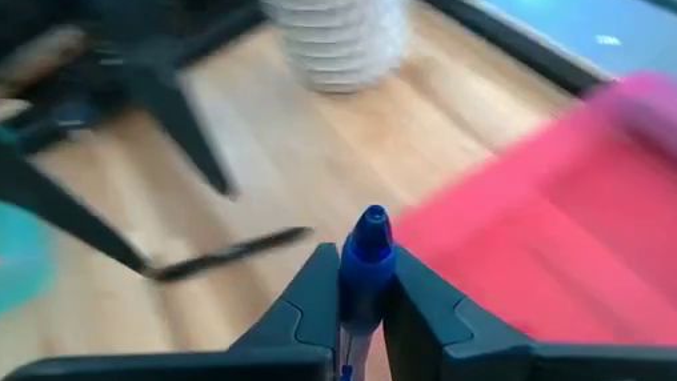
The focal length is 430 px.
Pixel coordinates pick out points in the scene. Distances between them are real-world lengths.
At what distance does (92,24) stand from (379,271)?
13.2cm

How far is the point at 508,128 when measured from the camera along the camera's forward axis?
1.328ft

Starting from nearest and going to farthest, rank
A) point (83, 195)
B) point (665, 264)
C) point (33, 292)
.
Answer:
point (665, 264)
point (33, 292)
point (83, 195)

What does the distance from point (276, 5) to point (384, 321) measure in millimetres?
361

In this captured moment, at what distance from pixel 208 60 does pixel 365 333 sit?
1.712 ft

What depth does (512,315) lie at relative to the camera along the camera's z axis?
31.2 centimetres

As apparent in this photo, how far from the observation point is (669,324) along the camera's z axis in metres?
0.291

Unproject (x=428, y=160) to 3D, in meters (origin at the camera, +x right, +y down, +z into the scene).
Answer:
(0.082, -0.028, 0.402)

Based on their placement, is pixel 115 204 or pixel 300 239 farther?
pixel 115 204

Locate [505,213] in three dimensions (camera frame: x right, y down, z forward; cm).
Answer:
(13.5, 1.9, 35.5)

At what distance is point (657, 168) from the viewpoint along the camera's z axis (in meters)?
0.351

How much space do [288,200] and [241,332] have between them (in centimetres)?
12.5

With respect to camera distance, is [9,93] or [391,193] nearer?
[9,93]

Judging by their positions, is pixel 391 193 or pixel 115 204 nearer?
pixel 391 193

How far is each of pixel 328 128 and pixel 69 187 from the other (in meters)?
0.295

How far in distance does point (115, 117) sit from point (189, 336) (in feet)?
1.024

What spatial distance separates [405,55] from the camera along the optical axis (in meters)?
0.481

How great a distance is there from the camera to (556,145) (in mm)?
338

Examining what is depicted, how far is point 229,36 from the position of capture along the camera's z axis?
0.559 meters

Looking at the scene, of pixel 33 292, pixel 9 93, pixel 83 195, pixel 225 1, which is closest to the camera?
pixel 9 93

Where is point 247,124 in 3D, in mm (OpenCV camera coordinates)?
(-100, -72, 470)

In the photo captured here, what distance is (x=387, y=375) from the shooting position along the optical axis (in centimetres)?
30.5

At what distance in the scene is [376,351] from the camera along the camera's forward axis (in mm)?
315
